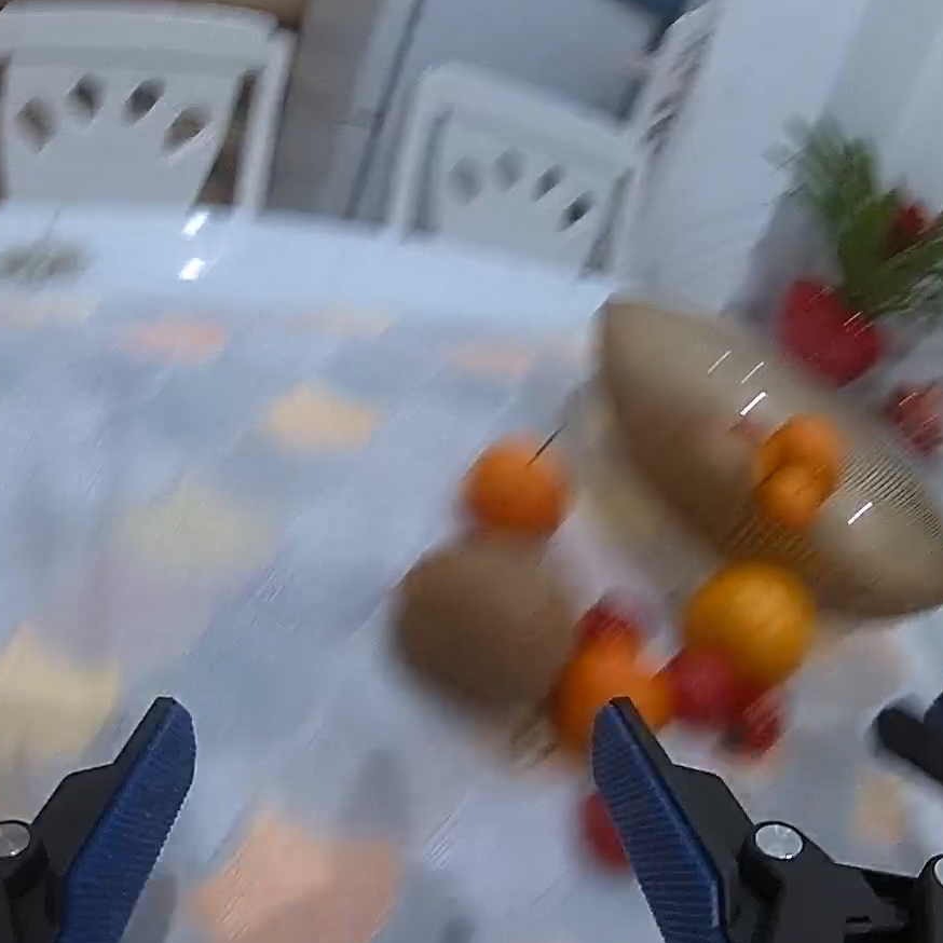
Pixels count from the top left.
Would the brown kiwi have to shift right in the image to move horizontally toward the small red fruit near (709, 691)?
yes

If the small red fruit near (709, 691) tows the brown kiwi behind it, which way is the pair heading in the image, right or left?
right

